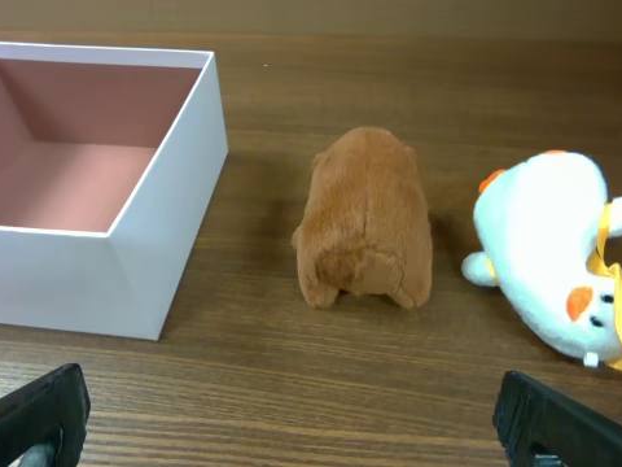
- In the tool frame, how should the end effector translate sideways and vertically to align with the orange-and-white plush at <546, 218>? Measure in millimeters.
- Right 139 mm and down 21 mm
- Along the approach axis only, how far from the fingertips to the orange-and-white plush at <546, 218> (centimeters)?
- 14.9 cm
